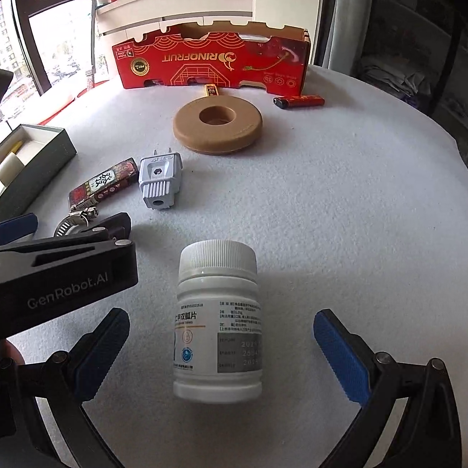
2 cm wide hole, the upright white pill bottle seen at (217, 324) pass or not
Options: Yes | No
No
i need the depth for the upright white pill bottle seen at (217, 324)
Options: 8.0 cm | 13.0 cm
8.0 cm
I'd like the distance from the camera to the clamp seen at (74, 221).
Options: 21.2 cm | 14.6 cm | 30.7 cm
14.6 cm
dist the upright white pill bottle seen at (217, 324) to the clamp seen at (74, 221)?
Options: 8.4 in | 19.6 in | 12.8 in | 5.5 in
5.5 in
